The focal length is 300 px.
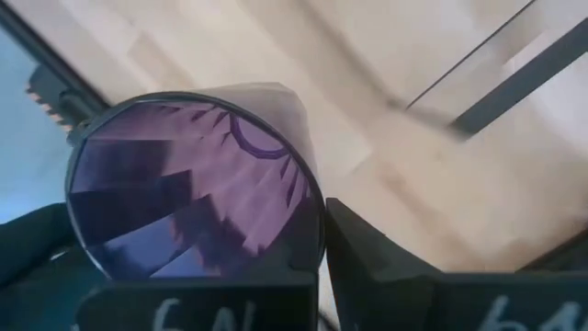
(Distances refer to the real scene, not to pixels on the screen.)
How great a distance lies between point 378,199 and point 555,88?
0.193 meters

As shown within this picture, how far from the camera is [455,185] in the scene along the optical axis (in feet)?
1.023

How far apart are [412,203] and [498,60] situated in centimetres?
15.9

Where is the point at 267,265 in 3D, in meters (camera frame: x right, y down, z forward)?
(-0.005, 0.020, 0.061)

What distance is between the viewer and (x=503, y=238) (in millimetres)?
318

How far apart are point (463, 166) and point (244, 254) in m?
0.264

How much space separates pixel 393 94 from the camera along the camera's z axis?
0.973 feet

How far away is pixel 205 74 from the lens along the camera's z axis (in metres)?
0.316

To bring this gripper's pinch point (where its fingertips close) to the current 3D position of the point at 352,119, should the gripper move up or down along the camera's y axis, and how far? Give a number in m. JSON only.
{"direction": "up", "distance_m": 0.067}

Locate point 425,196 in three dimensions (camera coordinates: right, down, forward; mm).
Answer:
(141, 32, 319)

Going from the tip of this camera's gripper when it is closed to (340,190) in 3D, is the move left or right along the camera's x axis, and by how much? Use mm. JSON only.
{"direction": "right", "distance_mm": 41}

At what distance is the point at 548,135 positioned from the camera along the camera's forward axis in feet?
0.944

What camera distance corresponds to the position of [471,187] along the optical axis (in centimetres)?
31.0

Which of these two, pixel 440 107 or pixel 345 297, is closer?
pixel 345 297

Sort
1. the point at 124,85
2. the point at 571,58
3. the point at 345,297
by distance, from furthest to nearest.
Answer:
the point at 124,85
the point at 571,58
the point at 345,297

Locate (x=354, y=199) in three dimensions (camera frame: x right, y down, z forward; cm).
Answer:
(6.7, 3.7, 33.0)

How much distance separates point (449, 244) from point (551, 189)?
0.112 meters

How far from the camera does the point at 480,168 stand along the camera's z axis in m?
0.304

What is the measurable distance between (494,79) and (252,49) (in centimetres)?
23.8

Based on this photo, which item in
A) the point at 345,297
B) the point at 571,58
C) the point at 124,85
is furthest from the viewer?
the point at 124,85

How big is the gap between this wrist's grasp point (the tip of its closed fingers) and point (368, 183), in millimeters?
226

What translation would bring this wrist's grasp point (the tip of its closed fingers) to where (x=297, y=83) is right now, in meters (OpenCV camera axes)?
(-0.007, -0.103, 0.198)

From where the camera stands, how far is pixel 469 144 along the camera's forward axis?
0.300 meters

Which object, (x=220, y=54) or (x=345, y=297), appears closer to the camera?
(x=345, y=297)

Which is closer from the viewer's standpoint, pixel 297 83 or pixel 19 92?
pixel 297 83

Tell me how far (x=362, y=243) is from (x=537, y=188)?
327 millimetres

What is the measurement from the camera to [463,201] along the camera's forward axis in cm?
31.5
